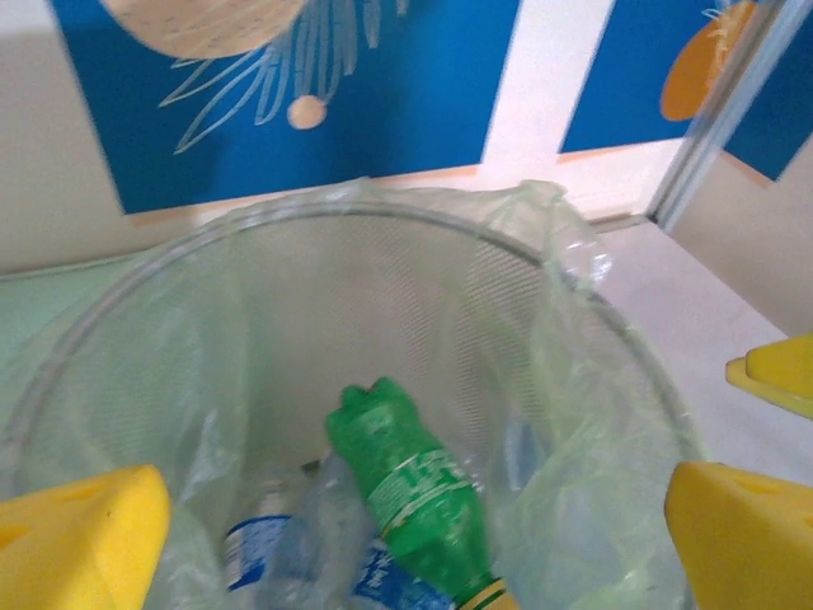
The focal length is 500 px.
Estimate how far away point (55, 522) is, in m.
0.070
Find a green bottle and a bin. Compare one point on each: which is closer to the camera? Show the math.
Green bottle: pixel (413, 489), depth ≈ 28.1 cm
Bin: pixel (572, 381), depth ≈ 22.3 cm
Comparison: 22.3 < 28.1
Closer: bin
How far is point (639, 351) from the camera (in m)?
0.231
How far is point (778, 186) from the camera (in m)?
0.709
